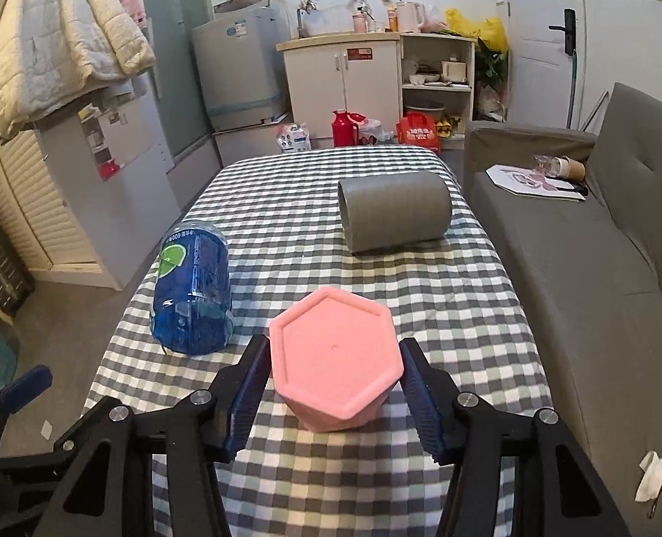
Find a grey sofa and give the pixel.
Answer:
(617, 271)

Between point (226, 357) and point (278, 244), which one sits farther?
point (278, 244)

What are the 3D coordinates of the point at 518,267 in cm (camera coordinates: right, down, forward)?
(42.0, -0.2, 55.5)

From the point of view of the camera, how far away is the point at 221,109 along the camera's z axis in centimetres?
163.0

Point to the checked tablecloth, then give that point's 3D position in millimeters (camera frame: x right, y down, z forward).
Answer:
(382,289), at (45, 19, 251)

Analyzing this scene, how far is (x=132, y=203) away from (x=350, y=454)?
1414mm

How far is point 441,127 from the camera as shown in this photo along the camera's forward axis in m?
1.662

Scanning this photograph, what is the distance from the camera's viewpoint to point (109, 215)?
97.6 cm

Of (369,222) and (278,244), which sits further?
(278,244)

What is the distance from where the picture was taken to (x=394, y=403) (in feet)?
0.571

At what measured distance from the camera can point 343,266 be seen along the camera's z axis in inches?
10.91

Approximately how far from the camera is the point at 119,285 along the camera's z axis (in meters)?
1.054

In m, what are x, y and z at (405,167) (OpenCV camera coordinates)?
(0.114, -0.155, 0.419)

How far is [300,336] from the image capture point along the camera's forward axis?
4.23 inches

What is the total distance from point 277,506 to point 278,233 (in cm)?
27.4

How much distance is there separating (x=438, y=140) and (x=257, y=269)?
165.9 cm

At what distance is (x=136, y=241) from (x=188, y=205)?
0.491 meters

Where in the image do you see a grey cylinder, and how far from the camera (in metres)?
(393, 216), 0.250 metres

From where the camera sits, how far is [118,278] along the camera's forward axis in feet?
3.442

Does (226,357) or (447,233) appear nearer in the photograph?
(226,357)

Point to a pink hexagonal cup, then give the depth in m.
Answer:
(337, 360), 0.099 m

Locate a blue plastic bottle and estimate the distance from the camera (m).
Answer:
(193, 289), 0.188 m
